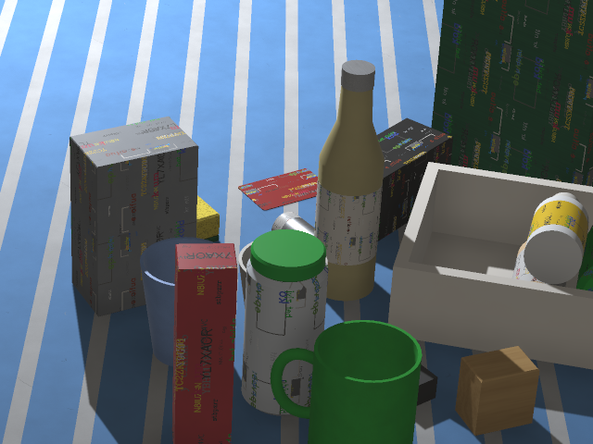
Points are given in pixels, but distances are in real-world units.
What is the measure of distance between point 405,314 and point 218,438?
248 millimetres

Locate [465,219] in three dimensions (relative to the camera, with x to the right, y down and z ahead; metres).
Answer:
(0.168, -0.002, 1.822)

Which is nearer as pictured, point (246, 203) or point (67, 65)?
point (246, 203)

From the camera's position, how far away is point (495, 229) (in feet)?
5.972

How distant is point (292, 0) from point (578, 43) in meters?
0.626

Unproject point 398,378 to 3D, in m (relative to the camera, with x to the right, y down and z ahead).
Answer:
(0.081, 0.125, 1.458)

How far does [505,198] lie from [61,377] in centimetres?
48.3

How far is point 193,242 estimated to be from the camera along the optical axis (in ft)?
5.354

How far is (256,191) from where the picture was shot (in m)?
1.893

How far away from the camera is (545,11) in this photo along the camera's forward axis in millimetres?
1767

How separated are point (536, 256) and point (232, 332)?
1.090ft

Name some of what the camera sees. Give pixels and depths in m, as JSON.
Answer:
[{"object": "bottle", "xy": [557, 239], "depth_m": 1.632}, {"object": "jar", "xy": [283, 314], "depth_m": 1.510}]

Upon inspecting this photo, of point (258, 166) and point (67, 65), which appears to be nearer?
point (258, 166)

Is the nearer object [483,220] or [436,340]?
[436,340]

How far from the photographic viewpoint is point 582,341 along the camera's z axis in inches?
64.57

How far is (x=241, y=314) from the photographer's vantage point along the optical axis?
1.699 meters

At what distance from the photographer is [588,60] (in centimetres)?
175.1

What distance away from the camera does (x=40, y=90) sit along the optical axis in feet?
6.766
